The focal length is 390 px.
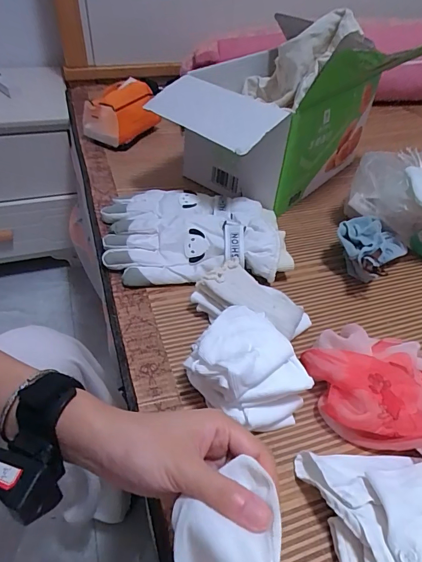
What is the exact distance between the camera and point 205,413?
0.915 ft

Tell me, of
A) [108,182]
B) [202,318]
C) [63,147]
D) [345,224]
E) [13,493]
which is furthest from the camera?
[63,147]

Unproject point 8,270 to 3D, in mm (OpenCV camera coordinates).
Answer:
(-596, -31, 1151)

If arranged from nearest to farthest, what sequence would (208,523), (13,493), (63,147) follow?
1. (208,523)
2. (13,493)
3. (63,147)

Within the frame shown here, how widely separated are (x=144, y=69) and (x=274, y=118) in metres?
0.787

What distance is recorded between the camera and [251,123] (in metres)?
0.524

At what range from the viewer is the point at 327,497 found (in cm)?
31.3

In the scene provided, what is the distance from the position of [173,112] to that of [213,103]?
5.9 cm

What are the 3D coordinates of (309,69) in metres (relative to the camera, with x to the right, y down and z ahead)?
(0.154, -0.329, 0.608)

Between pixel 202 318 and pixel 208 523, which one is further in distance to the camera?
pixel 202 318

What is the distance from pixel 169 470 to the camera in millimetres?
241

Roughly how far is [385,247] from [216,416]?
41.3 cm

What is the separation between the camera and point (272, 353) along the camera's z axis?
1.200ft

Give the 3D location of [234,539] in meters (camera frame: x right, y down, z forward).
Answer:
(0.013, 0.144, 0.218)

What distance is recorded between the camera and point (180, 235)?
0.532 meters

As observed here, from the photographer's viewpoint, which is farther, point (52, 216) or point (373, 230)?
point (52, 216)

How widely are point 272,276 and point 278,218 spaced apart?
0.180 m

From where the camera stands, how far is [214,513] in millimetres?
232

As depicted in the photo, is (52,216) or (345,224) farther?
(52,216)

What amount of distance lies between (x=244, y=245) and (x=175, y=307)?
0.123 metres

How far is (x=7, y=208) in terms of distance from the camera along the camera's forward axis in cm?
101.8

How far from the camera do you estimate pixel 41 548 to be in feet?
2.217

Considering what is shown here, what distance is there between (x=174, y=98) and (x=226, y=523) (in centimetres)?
54.7
